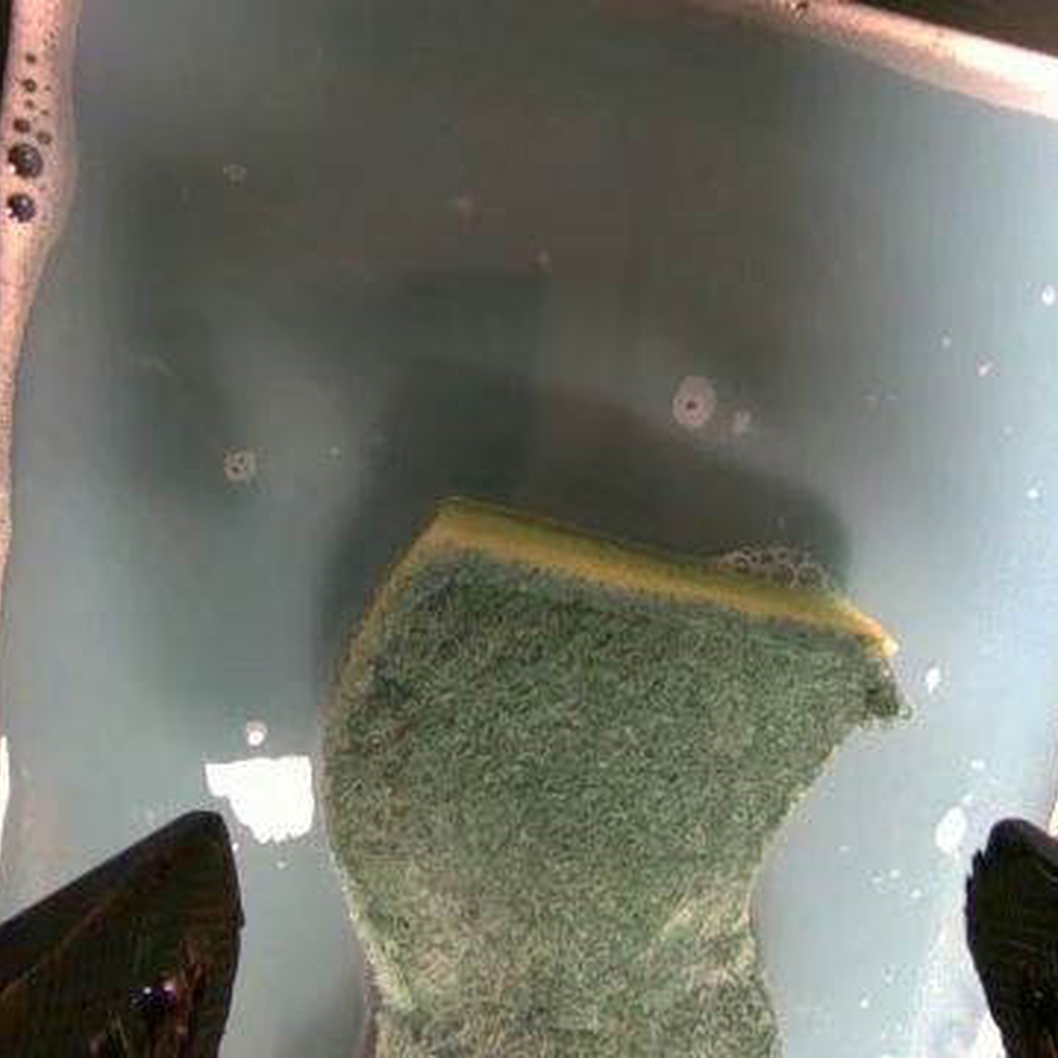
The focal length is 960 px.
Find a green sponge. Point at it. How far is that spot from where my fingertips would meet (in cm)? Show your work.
Where the fingertips would meet: at (599, 869), depth ≈ 9.5 cm
Green sponge: at (603, 703), depth ≈ 12.2 cm
Ahead = object depth - fingertip depth = 12.2 - 9.5 = 2.7 cm
Right of the fingertips ≈ 0.0 cm
Down from the fingertips ≈ -1.2 cm
Total distance = √(ahead² + right² + down²) = √(2.7² + 0.0² + (-1.2)²) = 3.0 cm
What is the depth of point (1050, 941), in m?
0.080
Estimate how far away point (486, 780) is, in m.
0.122
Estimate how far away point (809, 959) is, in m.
0.163
